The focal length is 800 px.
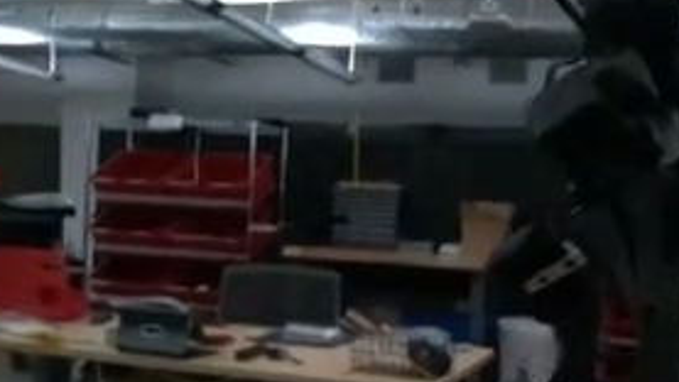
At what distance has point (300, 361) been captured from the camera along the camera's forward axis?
2271mm

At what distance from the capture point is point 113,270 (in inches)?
202.58

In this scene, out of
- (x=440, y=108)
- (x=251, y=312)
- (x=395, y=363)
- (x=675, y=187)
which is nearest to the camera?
(x=675, y=187)

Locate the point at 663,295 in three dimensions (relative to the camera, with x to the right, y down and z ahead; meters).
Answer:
(0.164, 0.052, 0.381)

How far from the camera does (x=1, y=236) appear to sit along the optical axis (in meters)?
3.063

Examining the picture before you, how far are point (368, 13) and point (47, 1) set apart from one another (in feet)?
6.431

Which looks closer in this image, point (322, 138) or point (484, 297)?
point (484, 297)

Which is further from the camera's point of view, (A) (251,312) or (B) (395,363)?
(A) (251,312)

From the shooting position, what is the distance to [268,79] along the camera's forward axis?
548.6 cm

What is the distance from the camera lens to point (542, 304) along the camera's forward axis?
0.473m

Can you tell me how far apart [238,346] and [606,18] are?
2.138 m

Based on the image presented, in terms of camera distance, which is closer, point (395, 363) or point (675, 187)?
point (675, 187)

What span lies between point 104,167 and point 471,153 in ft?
7.661

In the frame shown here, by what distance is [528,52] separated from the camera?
4.939 m

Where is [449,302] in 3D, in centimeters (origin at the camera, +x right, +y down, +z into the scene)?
(63.6, 63.8, 447.8)

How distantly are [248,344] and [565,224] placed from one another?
2.154 meters

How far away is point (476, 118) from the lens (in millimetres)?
4951

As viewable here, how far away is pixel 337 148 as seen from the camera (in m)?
5.158

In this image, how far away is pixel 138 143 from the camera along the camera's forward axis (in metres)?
5.390

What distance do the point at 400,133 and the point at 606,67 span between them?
463.7cm

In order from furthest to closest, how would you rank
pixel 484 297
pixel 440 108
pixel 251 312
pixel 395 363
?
pixel 440 108
pixel 484 297
pixel 251 312
pixel 395 363

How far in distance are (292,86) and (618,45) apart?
5014 millimetres

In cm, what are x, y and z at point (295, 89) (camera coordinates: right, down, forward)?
(-26.2, -64.7, 541.1)
